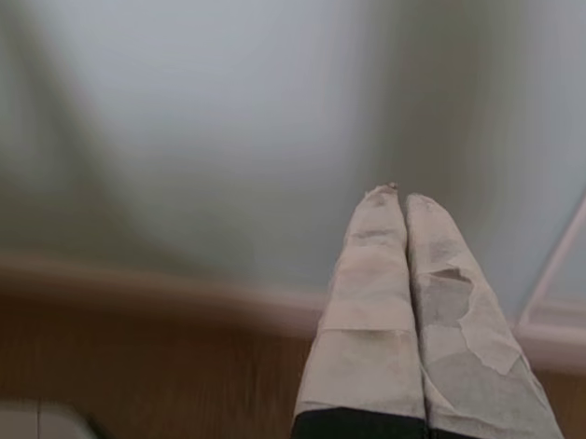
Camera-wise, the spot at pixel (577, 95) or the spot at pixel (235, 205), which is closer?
spot at pixel (577, 95)

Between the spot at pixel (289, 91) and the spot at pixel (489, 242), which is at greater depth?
spot at pixel (489, 242)

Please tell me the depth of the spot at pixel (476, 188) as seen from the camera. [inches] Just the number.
21.8

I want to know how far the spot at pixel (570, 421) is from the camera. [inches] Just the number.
28.3

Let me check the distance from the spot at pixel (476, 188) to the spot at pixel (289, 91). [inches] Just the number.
7.7

